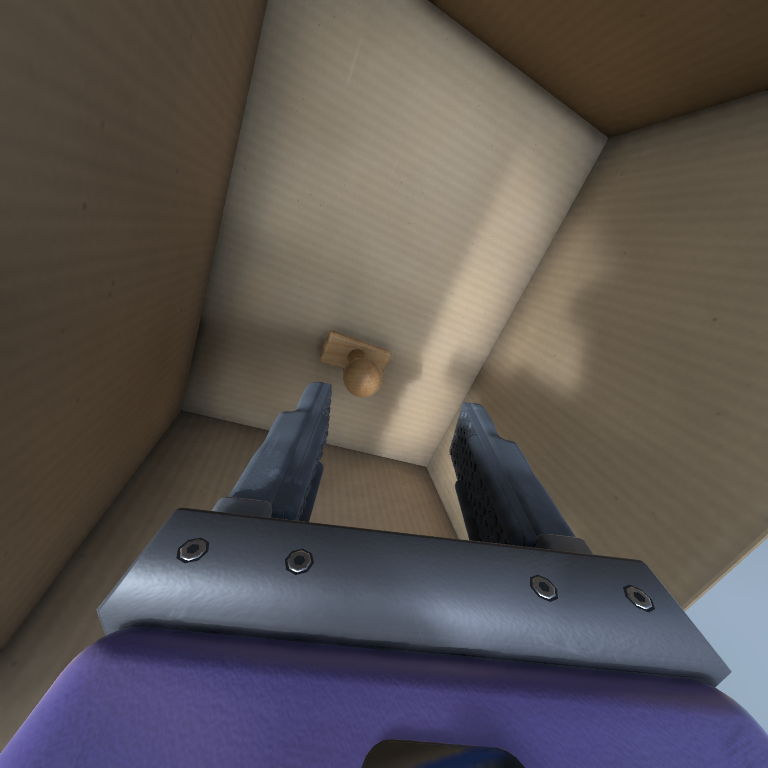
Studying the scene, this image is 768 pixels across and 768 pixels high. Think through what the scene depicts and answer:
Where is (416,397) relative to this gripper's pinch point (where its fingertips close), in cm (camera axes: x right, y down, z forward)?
(3.1, -0.2, 20.1)

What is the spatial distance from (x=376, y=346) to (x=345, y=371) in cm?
6.2

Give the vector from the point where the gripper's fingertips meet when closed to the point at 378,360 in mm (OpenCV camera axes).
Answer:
(-9, -39, 154)

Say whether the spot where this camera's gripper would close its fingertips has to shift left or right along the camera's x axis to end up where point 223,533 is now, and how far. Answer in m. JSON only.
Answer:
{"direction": "left", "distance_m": 0.033}

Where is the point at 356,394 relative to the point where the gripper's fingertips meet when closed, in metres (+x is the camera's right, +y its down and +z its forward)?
(-0.026, -0.008, 0.103)

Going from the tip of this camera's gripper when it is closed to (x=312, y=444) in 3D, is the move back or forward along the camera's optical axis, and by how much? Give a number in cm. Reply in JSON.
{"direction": "back", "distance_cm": 4.9}

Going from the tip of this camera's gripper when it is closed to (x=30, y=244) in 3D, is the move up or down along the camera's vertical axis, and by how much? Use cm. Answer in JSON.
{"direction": "up", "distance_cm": 5.4}

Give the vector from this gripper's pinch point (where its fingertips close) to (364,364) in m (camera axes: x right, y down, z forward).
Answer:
(-0.019, -0.031, 0.097)

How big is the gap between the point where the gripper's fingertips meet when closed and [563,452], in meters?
0.150

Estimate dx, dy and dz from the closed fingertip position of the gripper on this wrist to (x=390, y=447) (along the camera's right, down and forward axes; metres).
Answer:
(0.003, 0.057, 0.224)

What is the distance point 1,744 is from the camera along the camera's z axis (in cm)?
11.6

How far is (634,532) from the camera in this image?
17.7 centimetres

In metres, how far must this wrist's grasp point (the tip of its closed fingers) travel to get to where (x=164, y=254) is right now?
0.149

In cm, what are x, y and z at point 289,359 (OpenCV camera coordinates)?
(-9.0, -2.3, 30.9)

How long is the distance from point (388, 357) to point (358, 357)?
36 millimetres

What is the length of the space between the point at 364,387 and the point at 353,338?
0.225ft

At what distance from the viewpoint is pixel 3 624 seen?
130 mm

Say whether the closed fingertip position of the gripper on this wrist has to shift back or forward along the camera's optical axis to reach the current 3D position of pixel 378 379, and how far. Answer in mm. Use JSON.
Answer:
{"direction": "forward", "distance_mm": 101}

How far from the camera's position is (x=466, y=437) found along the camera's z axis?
136mm

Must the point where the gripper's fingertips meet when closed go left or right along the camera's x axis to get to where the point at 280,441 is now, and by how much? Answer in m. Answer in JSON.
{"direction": "left", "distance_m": 0.036}
